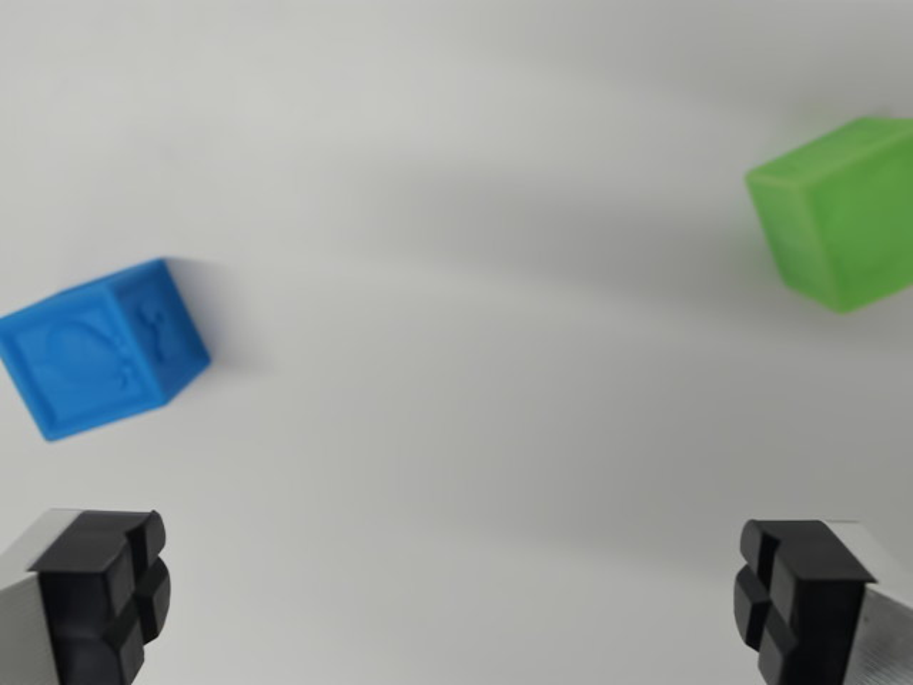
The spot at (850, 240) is 5.1 cm above the table.
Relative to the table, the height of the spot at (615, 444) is 0.0 cm.
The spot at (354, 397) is 0.0 cm above the table.
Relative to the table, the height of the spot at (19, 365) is 5.2 cm.
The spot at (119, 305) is 5.0 cm above the table.
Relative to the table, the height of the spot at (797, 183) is 4.8 cm.
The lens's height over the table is 32.0 cm.
